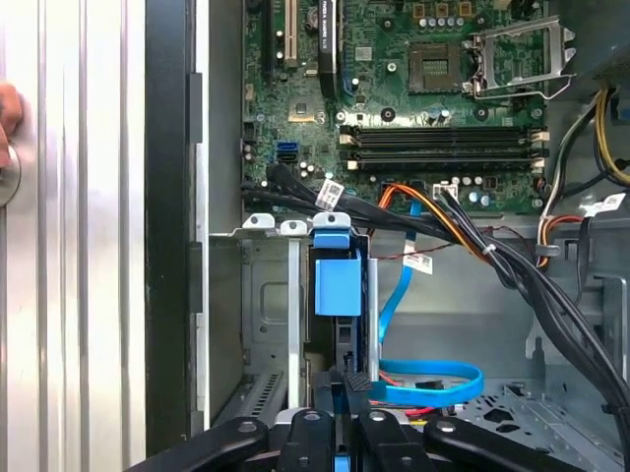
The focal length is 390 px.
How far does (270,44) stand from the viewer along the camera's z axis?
12.60 inches

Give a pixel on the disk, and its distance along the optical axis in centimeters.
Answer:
(338, 280), 18.0 centimeters

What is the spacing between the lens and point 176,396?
0.555 ft

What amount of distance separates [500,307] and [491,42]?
217 mm

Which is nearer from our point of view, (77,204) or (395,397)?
(395,397)

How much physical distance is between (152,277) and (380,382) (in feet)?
0.35

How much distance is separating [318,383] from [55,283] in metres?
0.31

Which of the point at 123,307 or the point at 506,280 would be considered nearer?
the point at 506,280

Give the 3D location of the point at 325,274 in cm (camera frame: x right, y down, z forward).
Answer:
(0.6, 1.5, 18.0)

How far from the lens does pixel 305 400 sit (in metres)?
0.19

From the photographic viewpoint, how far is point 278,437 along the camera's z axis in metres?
0.11

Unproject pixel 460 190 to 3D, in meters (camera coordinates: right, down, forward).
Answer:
(0.118, -0.041, 0.312)

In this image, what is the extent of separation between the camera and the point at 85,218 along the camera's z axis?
0.35 metres

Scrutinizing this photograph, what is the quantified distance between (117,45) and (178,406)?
13.23 inches

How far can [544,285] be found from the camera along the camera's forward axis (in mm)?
238

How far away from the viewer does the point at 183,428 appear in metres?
0.17

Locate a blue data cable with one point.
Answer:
(433, 395)

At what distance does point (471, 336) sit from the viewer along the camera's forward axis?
331 mm

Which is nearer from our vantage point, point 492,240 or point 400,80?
point 492,240
